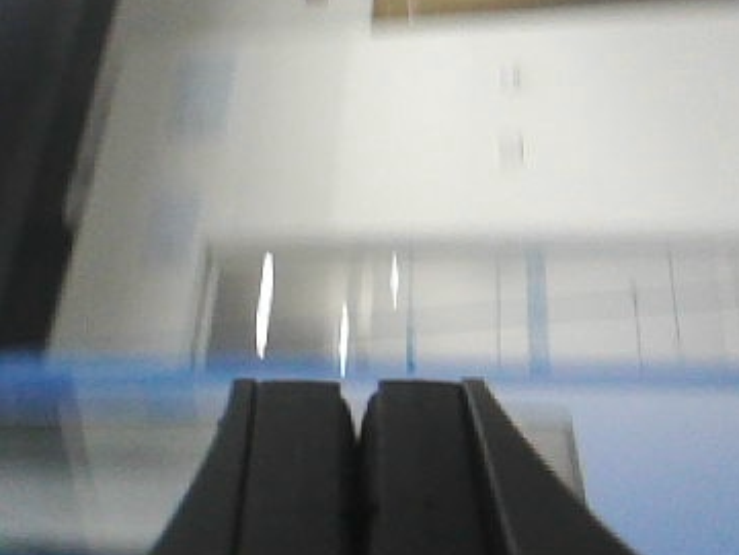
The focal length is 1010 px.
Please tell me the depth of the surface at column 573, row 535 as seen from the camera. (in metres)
0.091 metres.

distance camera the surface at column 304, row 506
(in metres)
0.098 metres.

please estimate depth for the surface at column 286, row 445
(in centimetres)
10.7 centimetres.

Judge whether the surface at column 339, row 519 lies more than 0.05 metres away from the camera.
Yes.

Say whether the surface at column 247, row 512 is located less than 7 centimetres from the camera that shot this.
No.

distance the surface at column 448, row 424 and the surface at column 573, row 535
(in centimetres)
2.3 centimetres.

